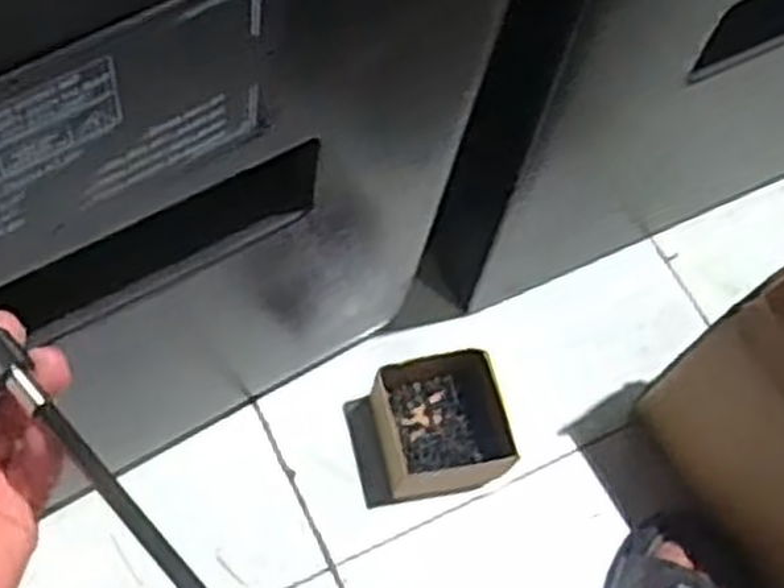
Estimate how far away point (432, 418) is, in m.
0.807
